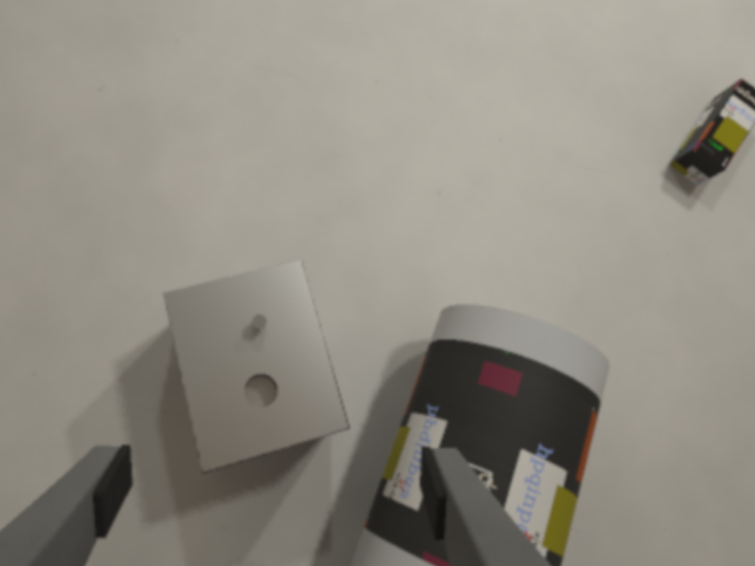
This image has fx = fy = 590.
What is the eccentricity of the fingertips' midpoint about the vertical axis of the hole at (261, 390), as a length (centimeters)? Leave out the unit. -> 2
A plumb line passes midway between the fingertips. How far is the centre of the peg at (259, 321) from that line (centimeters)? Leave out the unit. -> 5
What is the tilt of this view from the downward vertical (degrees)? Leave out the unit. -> 18
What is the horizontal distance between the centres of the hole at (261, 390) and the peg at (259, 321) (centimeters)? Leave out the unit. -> 2
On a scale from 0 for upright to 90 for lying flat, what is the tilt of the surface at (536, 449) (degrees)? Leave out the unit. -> 85
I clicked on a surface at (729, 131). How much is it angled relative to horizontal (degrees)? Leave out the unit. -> 0
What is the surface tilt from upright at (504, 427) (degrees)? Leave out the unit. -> 75
